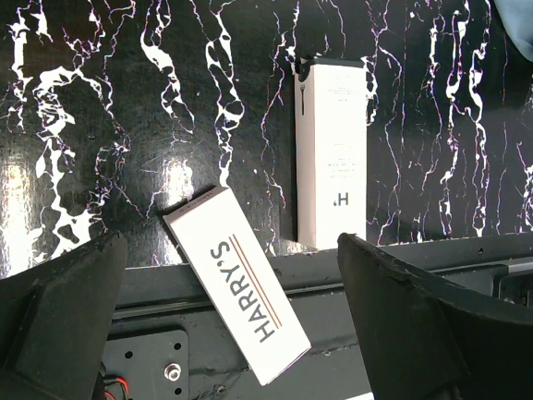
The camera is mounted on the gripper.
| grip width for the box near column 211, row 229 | 57 millimetres. |
